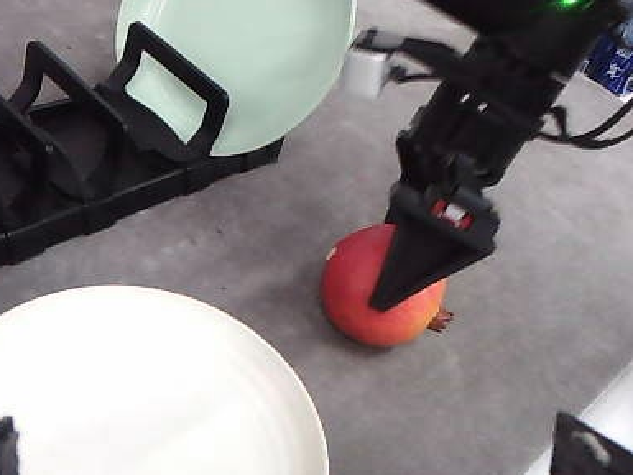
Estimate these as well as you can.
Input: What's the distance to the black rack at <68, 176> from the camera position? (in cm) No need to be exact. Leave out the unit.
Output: 48
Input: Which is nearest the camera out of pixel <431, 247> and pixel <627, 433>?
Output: pixel <431, 247>
